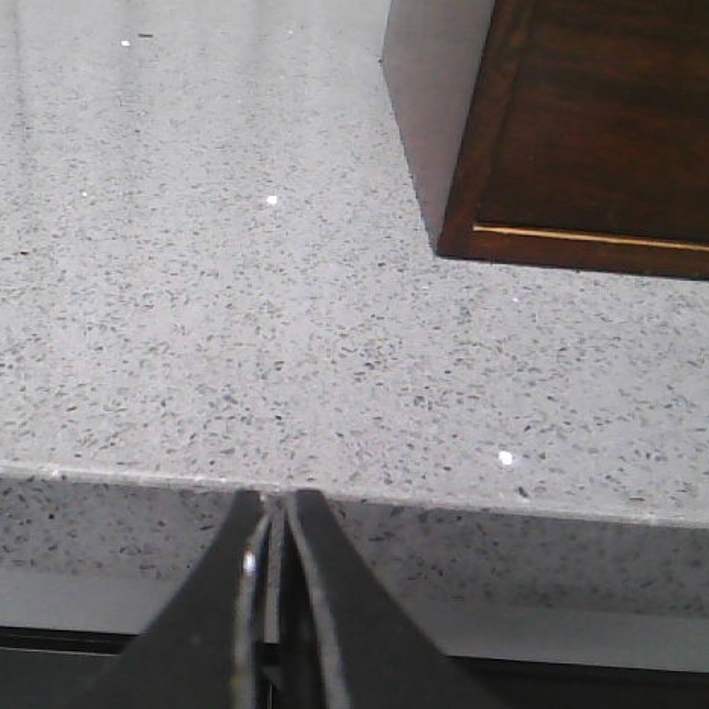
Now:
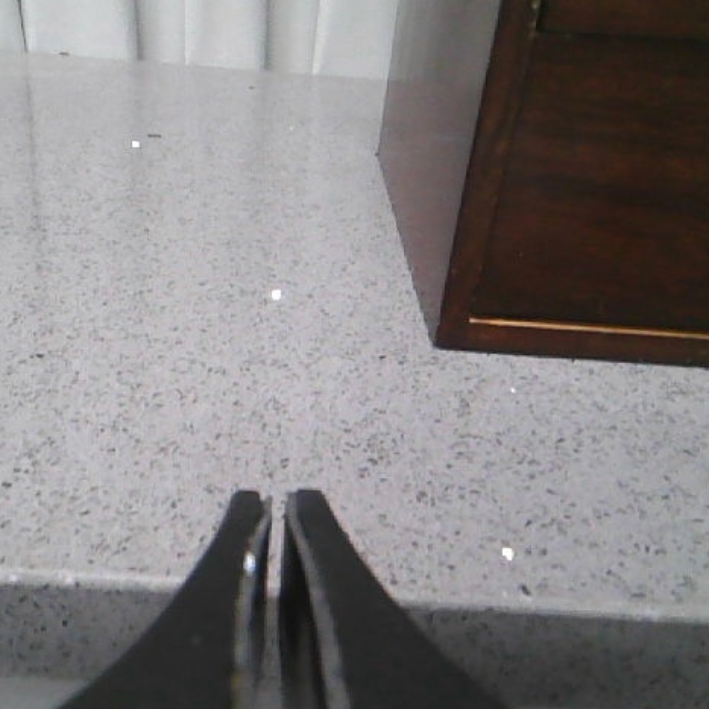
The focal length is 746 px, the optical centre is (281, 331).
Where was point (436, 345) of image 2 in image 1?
[437, 254]
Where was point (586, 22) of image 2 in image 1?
out of view
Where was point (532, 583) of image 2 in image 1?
[529, 486]
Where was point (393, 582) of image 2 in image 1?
[388, 481]
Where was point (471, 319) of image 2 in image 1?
[475, 227]
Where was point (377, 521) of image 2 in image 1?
[372, 423]
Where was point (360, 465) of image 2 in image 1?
[356, 369]
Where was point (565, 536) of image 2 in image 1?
[564, 442]
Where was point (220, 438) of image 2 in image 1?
[212, 339]
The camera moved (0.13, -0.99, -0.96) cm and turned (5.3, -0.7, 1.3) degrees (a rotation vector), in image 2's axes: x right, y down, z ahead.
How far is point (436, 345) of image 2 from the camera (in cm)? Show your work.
In image 1: (437, 254)
Lens distortion: small
With the camera's turn undone = (437, 254) rotated by (-5.3, 0.7, -1.3) degrees = (445, 320)
Shift in y = 320 - 345 = -25 px
Pixels from centre = 320 - 331 = -11 px
Depth = (focal length * move down - pixels from centre * move ahead) / shift = (746 * (-0.99) - (-11) * (-0.96)) / (-25) = (-738.54 - 10.56) / (-25) = -749.1 / (-25) = 30.0 cm
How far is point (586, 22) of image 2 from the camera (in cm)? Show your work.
In image 1: out of view, so can't triangulate
Depth: about 23.3 cm
